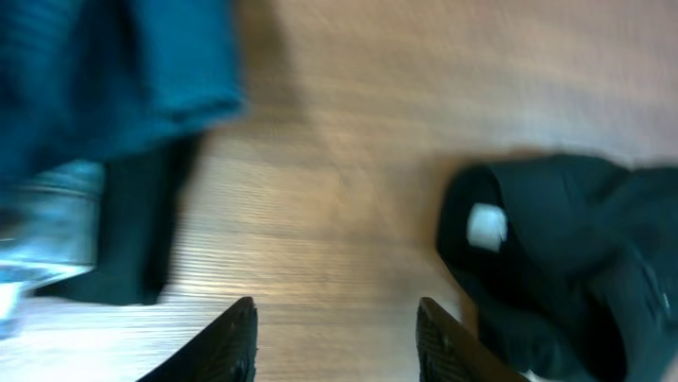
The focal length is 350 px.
If I wanted my jaws lined up with the black garment at (x=573, y=291), how far would I slide sideways? (Unit: centimeters) Roughly is fine. Spell it out.
right: seventeen centimetres
I need to line up with the white tag at (x=485, y=228). How far sideways? (Unit: centimeters) Roughly is fine. Spell it out.
right: twelve centimetres
How far forward, along the gripper's axis, is the black garment at (x=573, y=291) from the tips of the jaws? (Unit: centimeters) Roughly is fine. Spell it out.
twelve centimetres
In gripper-forward terms, how far away is the white tag at (x=485, y=228) from the tips? (Unit: centimeters) Roughly is fine. Spell it out.
sixteen centimetres
